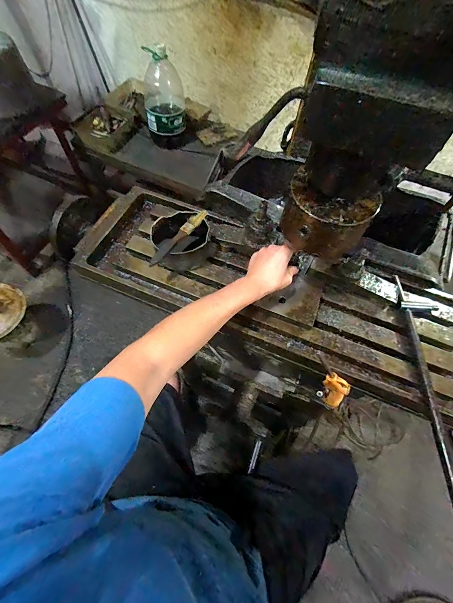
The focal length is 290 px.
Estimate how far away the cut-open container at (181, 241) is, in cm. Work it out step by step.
Edge pixels: (149, 265), (207, 213)
Physical size across the line of sight ≈ 15.3 cm
Size in the image = √((207 − 149)² + (265 − 213)²) = 78 px
Distance from the camera = focal length × physical size / size in the image = 290 × 15.3 / 78 = 56.9 cm
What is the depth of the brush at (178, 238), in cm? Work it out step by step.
Edge pixels: (149, 266), (207, 213)
Physical size across the line of sight ≈ 14.3 cm
Size in the image = √((207 − 149)² + (266 − 213)²) = 79 px
Distance from the camera = focal length × physical size / size in the image = 290 × 14.3 / 79 = 52.5 cm
